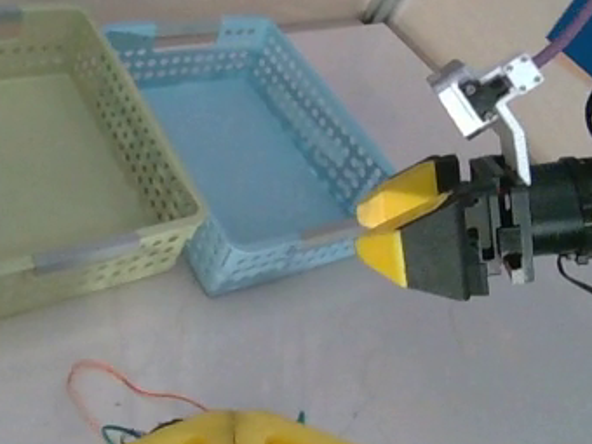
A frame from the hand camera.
<question>In this image, which is closer: pixel column 497, row 26 or the blue basket seen at column 260, row 148?</question>
<answer>blue basket seen at column 260, row 148</answer>
<question>Distance from camera to pixel column 397, row 39: does it exceed 80 cm? Return a boolean.</question>
<answer>True</answer>
<question>What is the distance between the camera and pixel column 552, row 333, in cm? Just the number.</question>
<answer>72.1</answer>
<question>Using depth, how far is the blue basket seen at column 260, row 148 from pixel column 162, row 340, in cm? Just the number.</question>
<answer>26.6</answer>
<question>Which is further off, pixel column 279, row 147 or pixel column 162, row 340?</question>
<answer>pixel column 279, row 147</answer>
